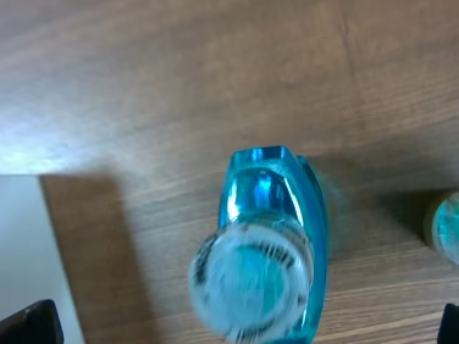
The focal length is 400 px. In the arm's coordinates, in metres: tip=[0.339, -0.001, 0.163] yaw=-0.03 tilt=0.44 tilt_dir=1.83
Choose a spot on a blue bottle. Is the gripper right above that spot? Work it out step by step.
Blue bottle: pixel (264, 250)
Going straight down, the gripper lands at: (263, 309)
Gap right in the picture ≈ 0.000 m
Gap up in the picture ≈ 0.015 m
Picture right, in the arm's axes = (cos(yaw), sin(yaw)) = (cos(-0.03), sin(-0.03)) = (1.000, -0.030)
Picture up, in the arm's axes = (-sin(yaw), cos(yaw)) = (0.030, 1.000)
Move = gap right × picture right + gap up × picture up = 0.000 × (1.000, -0.030) + 0.015 × (0.030, 1.000) = (0.000, 0.015) m
Goal = tip + move = (0.339, -0.001) + (0.000, 0.015) = (0.339, 0.014) m
Distance to move = √(0.000² + 0.015²) = 0.015 m
Lined up (within 0.02 m)? 0.015 < 0.02, so yes
